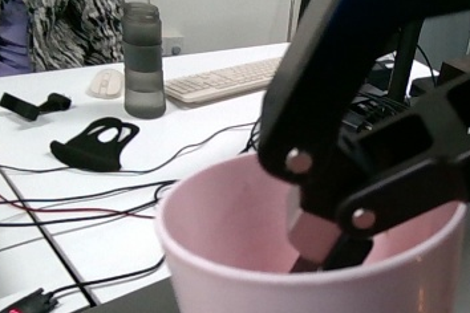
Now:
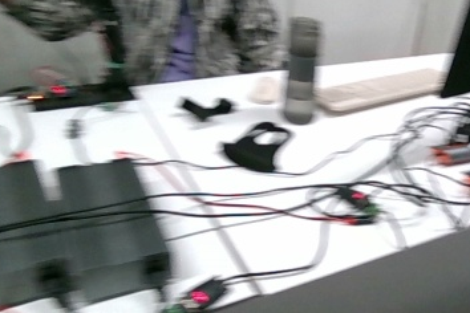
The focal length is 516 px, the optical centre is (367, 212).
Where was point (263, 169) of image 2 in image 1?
[102, 168]
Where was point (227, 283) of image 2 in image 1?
[52, 296]
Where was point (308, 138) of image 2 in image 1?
[156, 133]
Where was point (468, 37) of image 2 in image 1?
hidden
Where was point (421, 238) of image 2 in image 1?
hidden
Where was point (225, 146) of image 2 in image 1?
[56, 146]
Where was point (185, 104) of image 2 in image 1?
[8, 101]
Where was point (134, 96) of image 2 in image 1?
out of view
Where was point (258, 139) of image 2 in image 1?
[96, 137]
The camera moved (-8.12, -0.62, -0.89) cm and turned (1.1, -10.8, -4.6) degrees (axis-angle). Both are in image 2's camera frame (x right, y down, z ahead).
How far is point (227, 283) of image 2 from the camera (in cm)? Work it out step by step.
Match in image 1: (52, 296)
Lens distortion: small
Without the rotation = (52, 296) rotated by (-1.1, 10.8, 4.6) degrees = (167, 279)
Disparity in x = 167 - 227 = -60 px
Pixels from centre = 167 - 367 = -200 px
Depth = (focal length * move right - pixels from centre * move ahead) / disparity = (516 * (-8.12) - (-200) * (-0.89)) / (-60) = (-4189.92 - 178) / (-60) = -4367.92 / (-60) = 72.8 cm
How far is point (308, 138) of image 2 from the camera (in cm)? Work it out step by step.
Match in image 1: (156, 133)
Lens distortion: small
Without the rotation = (156, 133) rotated by (-1.1, 10.8, 4.6) degrees = (269, 135)
Disparity in x = 269 - 308 = -39 px
Pixels from centre = 269 - 367 = -98 px
Depth = (focal length * move right - pixels from centre * move ahead) / disparity = (516 * (-8.12) - (-98) * (-0.89)) / (-39) = (-4189.92 - 87.22) / (-39) = -4277.14 / (-39) = 109.7 cm
